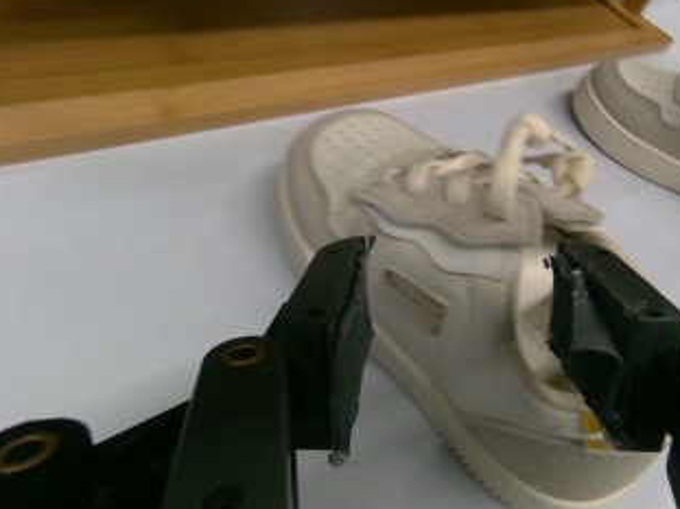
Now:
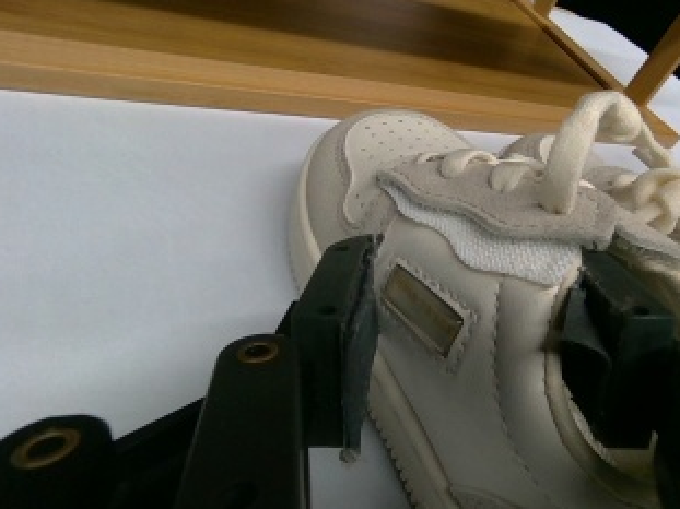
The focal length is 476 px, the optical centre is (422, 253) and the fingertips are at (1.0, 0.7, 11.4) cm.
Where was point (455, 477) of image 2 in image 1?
[632, 312]
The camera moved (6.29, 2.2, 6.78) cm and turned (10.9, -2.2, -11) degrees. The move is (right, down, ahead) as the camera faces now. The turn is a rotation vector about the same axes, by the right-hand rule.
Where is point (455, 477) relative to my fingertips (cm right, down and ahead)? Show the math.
In image 1: (632, 312)
Lens distortion: small
With the camera's turn undone = (632, 312) rotated by (-10.9, 2.2, 11) degrees = (640, 453)
Disparity in x = 640 - 455 = 185 px
Pixels from centre = 640 - 422 = 218 px
Depth = (focal length · move right - pixels from centre · move ahead) / disparity = (476 · 6.29 - 218 · 6.78) / 185 = (2994.04 - 1478.04) / 185 = 1516 / 185 = 8.2 cm
Right of the camera = (x - centre x) · depth / focal length = (455 - 422) · 8.2 / 476 = 0.6 cm
Down from the camera = (y - centre y) · depth / focal length = (477 - 253) · 8.2 / 476 = 3.9 cm
From the fingertips = (right, down, depth) - fingertips = (0.6, 3.9, 8.2) - (1.0, 0.7, 11.4) = (-0.4, 3.2, -3.2) cm
Between the fingers? no
